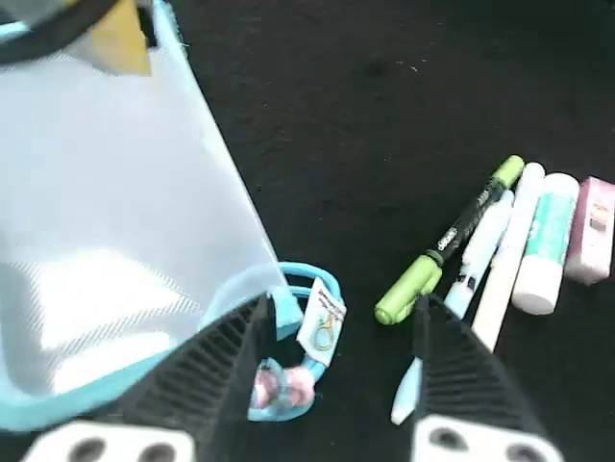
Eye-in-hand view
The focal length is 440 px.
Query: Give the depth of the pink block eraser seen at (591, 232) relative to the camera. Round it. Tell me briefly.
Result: From the lens, the pink block eraser seen at (591, 232) is about 25 cm away.
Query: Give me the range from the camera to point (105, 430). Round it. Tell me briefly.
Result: Relative to the camera, point (105, 430) sits at a depth of 7 cm.
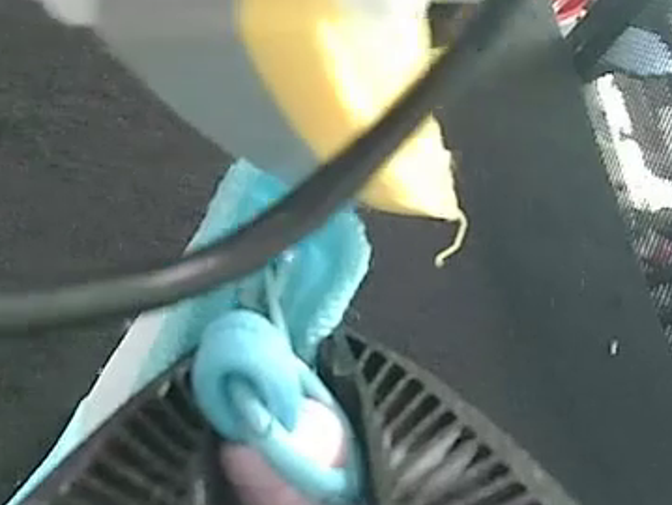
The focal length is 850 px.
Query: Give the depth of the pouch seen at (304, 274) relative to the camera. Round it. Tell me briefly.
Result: From the lens, the pouch seen at (304, 274) is about 13 cm away.
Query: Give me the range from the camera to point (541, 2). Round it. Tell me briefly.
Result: Relative to the camera, point (541, 2) sits at a depth of 55 cm.
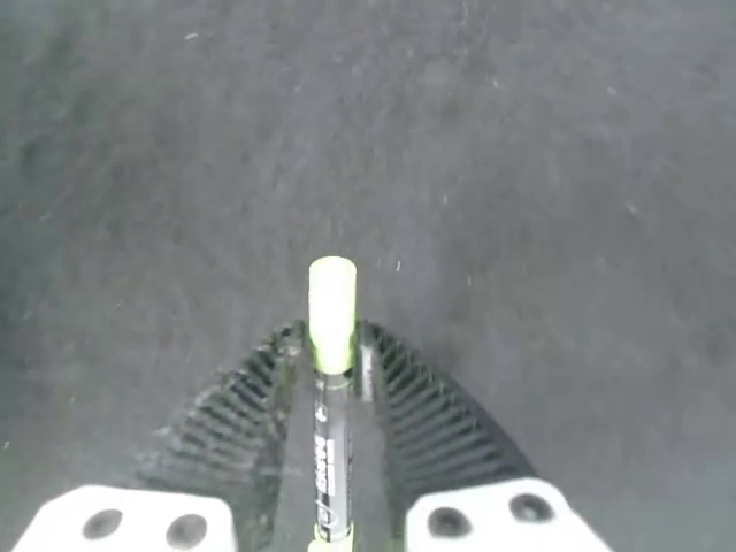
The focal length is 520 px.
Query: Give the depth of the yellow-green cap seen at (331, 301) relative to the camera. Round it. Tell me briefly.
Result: From the lens, the yellow-green cap seen at (331, 301) is about 12 cm away.
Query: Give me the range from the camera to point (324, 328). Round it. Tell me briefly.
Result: Relative to the camera, point (324, 328) sits at a depth of 13 cm.
